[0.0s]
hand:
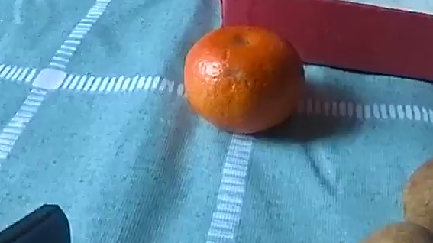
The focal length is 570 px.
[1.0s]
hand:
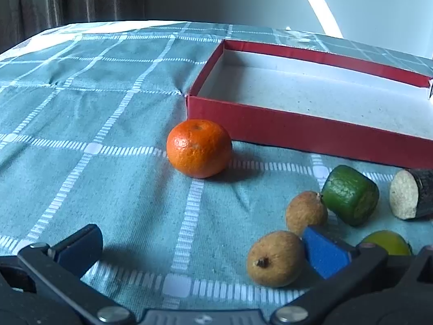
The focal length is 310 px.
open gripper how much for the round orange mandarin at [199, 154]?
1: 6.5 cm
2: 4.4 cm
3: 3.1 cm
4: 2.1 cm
2: 4.4 cm
